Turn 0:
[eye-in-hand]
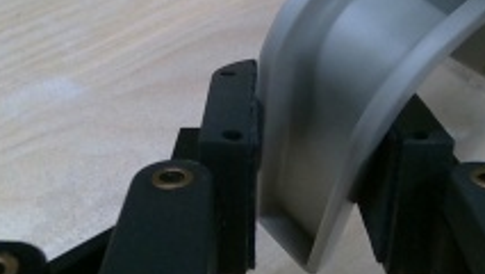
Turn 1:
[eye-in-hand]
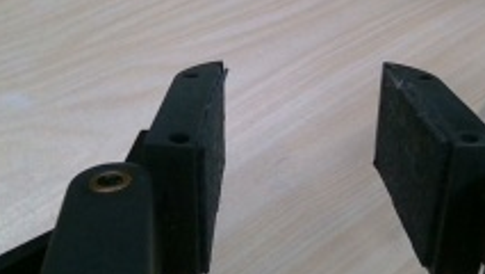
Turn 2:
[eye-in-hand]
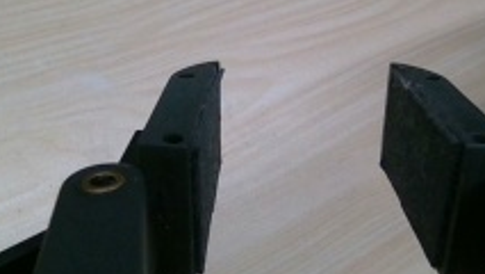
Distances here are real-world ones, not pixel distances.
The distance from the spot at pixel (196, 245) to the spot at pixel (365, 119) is 199 mm.
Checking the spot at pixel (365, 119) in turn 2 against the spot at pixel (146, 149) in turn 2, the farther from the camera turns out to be the spot at pixel (365, 119) in turn 2.
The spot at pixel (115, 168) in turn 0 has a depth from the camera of 159 mm.
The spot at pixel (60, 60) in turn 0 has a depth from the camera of 181 mm.
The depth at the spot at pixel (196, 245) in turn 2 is 88 mm.
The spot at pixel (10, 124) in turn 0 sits 169 mm from the camera.
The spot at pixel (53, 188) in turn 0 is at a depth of 157 mm.
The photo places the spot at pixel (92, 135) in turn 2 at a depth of 238 mm.
